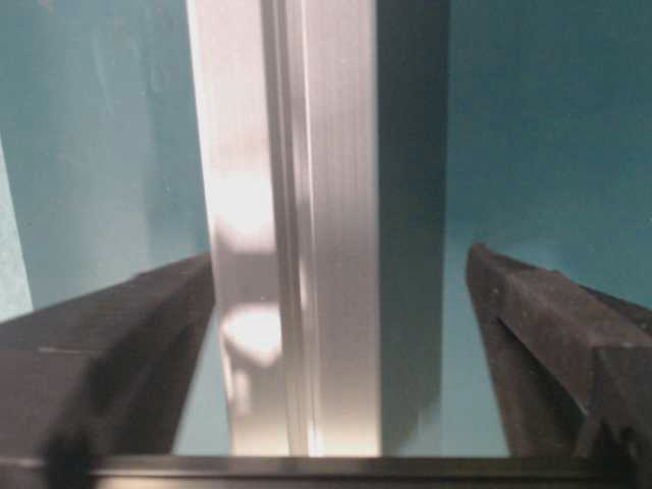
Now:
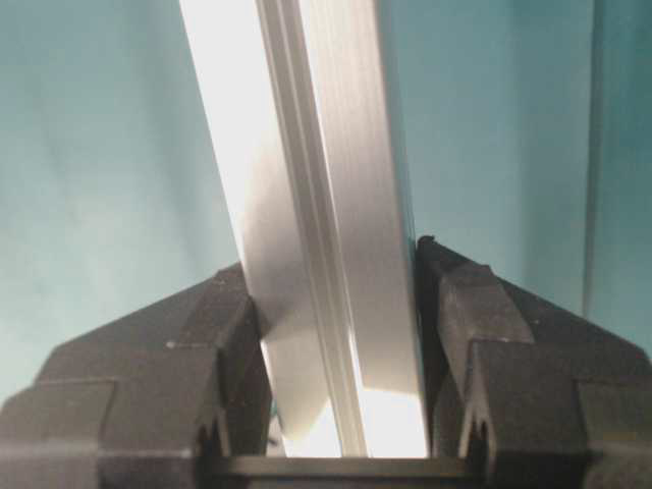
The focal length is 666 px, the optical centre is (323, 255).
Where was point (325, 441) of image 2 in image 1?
out of view
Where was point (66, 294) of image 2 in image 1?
out of view
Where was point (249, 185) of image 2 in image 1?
moved
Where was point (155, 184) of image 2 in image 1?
out of view
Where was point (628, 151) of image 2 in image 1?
out of view
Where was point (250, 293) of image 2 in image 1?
moved
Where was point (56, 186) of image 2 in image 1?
out of view
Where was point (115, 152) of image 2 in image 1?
out of view
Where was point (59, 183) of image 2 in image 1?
out of view
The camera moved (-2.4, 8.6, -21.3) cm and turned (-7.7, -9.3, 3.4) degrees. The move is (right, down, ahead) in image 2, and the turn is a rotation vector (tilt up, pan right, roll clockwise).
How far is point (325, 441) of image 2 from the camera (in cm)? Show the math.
Same point in image 1: out of view, so can't triangulate
Estimated depth: about 13.2 cm
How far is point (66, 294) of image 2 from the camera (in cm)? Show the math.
Same point in image 1: out of view, so can't triangulate
Estimated depth: about 49.0 cm
